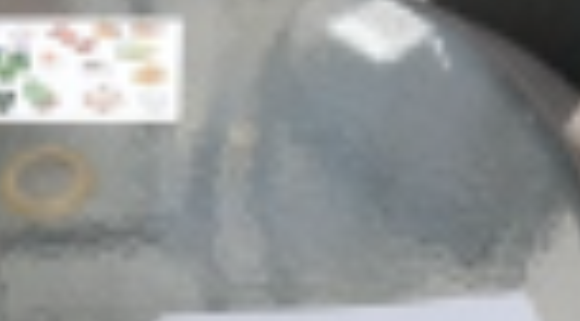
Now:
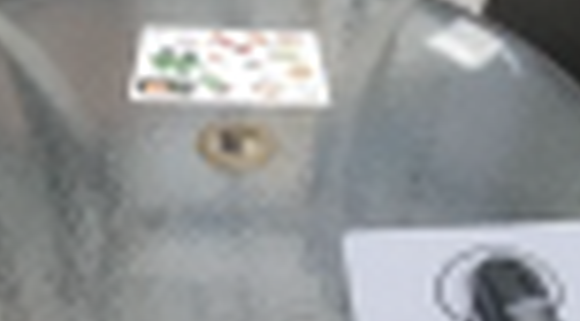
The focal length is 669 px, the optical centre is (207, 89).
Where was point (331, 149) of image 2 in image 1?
[169, 185]
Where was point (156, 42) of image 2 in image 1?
out of view
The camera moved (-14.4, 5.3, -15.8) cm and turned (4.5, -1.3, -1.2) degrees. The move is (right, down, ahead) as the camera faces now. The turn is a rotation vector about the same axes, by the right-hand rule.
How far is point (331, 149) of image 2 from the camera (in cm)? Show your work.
Match in image 1: (169, 185)
Lens distortion: small
Corrected for the turn = (169, 185) rotated by (-4.5, 1.3, 1.2) degrees = (181, 239)
Shift in x = 181 - 331 = -150 px
Pixels from centre = 181 - 207 = -26 px
Depth = (focal length * move right - pixels from centre * move ahead) / shift = (669 * (-14.4) - (-26) * (-15.8)) / (-150) = (-9633.6 - 410.8) / (-150) = -10044.4 / (-150) = 67.0 cm
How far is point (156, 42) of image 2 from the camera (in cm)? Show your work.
Match in image 1: out of view, so can't triangulate
Depth ~ 81.6 cm
